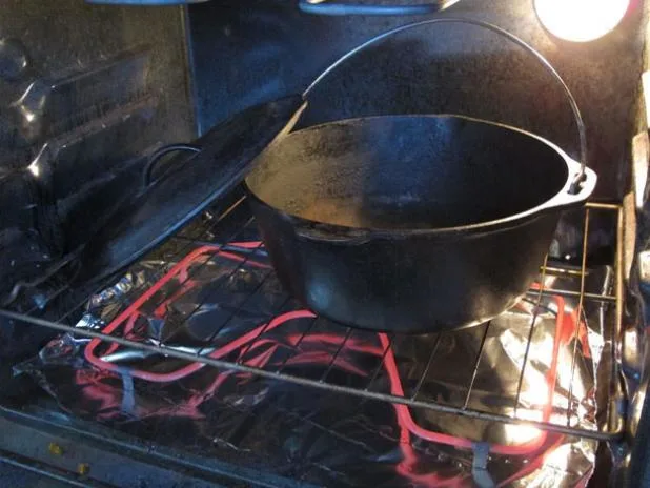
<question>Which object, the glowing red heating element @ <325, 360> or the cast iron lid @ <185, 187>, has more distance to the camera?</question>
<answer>the glowing red heating element</answer>
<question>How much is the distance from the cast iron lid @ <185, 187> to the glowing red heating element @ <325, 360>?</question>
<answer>0.254 meters</answer>
